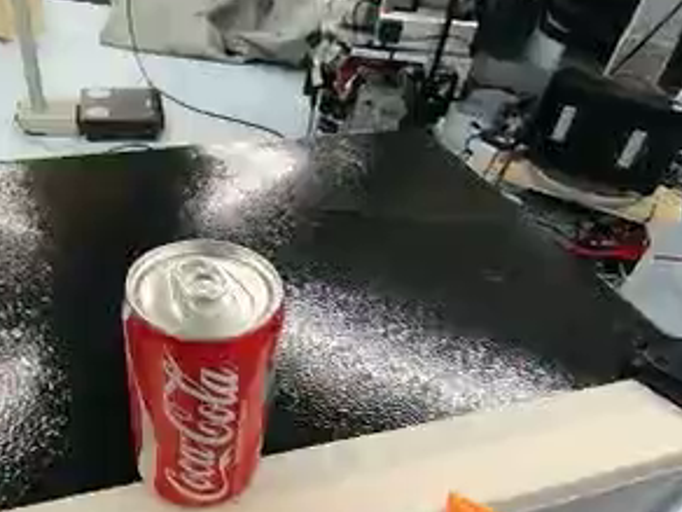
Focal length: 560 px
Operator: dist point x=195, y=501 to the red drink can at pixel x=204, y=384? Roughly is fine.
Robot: 0.07 m
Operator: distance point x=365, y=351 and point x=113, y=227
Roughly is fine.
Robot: 0.21 m
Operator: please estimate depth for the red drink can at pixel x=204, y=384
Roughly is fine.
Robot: 0.18 m
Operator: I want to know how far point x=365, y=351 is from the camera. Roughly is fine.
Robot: 0.33 m
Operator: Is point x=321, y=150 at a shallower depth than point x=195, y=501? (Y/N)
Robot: N
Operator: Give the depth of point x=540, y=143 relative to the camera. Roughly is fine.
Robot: 1.64 m
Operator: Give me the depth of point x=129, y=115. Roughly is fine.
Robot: 2.34 m
